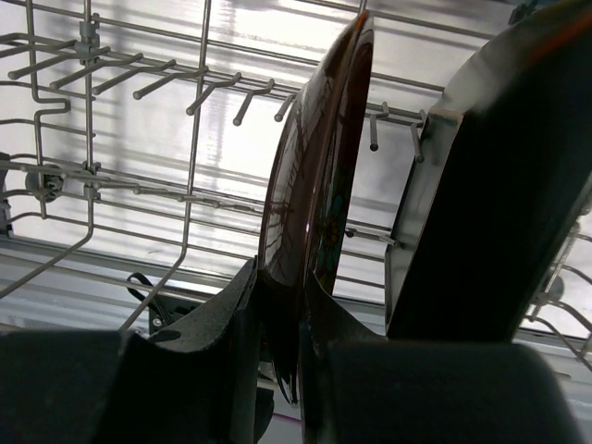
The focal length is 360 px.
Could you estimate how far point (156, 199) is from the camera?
355 millimetres

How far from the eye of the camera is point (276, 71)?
30.0 centimetres

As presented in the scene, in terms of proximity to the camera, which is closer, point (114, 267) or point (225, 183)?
point (225, 183)

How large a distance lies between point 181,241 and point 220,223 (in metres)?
0.049

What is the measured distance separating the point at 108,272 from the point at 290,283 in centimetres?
34.1

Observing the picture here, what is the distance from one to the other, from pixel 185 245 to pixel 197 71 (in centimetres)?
16.5

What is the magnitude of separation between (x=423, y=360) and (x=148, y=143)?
1.142 ft

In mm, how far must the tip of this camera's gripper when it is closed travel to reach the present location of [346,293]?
243

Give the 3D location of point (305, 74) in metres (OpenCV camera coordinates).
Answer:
(0.009, -0.124, 0.299)

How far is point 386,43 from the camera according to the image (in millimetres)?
283

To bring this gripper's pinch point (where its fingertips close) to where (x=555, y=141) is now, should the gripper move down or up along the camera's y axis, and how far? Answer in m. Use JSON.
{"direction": "up", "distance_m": 0.052}

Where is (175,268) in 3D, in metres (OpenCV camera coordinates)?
(-0.126, 0.047, 0.381)

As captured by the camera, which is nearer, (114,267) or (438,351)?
(438,351)

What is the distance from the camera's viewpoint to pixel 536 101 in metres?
0.150

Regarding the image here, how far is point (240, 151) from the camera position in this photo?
1.082 ft

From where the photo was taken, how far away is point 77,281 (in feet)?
1.297

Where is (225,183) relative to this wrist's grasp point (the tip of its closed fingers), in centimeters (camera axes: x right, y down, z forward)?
(-6.0, -5.6, 19.4)

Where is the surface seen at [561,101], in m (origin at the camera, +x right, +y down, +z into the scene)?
(0.105, -0.049, 0.141)

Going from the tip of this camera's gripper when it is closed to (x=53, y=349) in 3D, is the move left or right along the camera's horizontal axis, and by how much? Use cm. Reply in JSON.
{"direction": "left", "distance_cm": 1.6}

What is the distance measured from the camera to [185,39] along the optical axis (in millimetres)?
298

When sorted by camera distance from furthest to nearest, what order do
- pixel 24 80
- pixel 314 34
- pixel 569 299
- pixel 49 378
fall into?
pixel 569 299 > pixel 24 80 > pixel 314 34 > pixel 49 378

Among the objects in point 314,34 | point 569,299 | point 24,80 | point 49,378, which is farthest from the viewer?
point 569,299

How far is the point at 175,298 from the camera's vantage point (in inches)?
15.25

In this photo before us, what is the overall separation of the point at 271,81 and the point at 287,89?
0.56 inches

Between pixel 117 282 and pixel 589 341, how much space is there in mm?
450

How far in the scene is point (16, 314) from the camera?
42.1 centimetres
